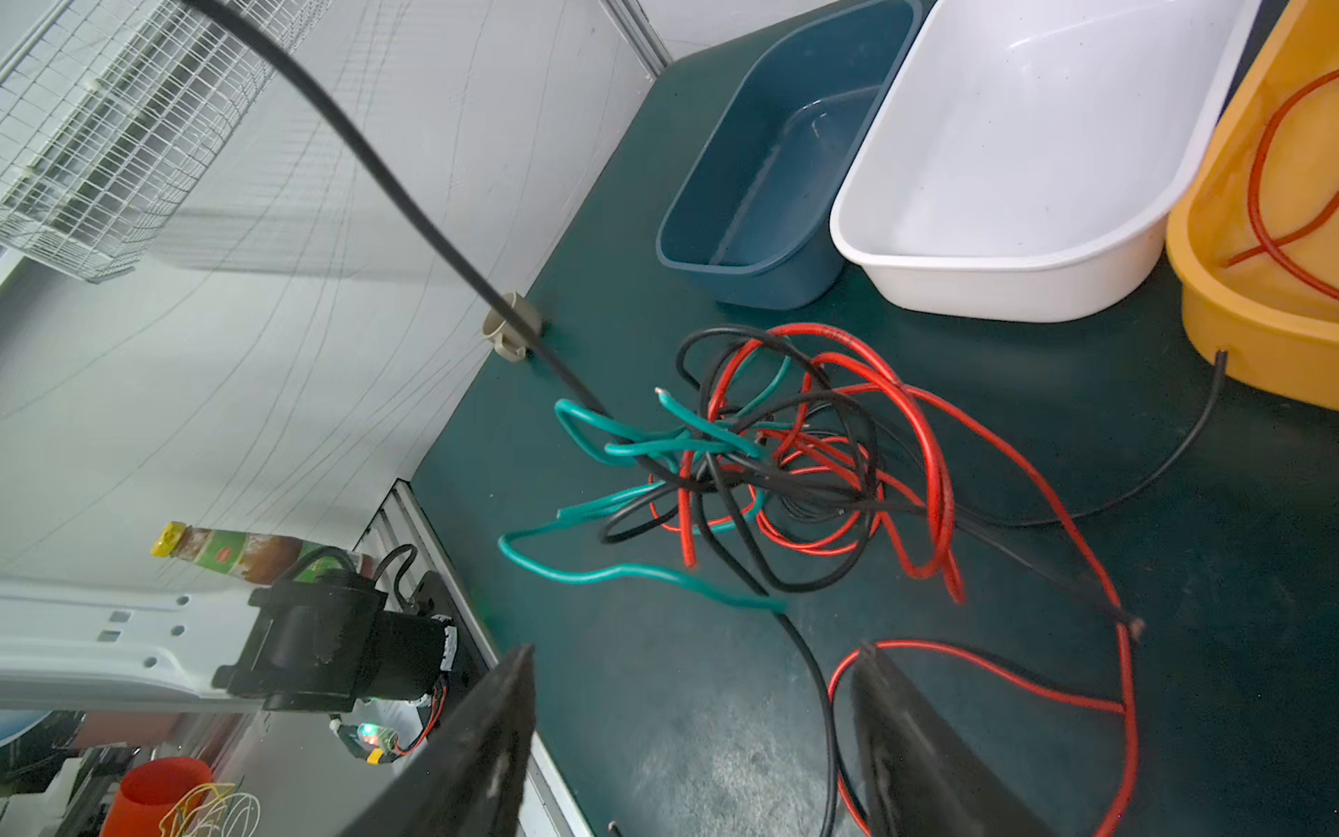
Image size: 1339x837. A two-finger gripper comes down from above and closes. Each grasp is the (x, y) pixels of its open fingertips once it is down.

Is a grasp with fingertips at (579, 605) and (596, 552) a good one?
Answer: Yes

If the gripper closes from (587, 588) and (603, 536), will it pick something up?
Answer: No

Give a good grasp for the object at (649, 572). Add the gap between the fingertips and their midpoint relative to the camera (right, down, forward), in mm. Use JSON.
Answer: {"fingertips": [[585, 600], [596, 558]], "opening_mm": 30, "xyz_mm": [-80, 129, 370]}

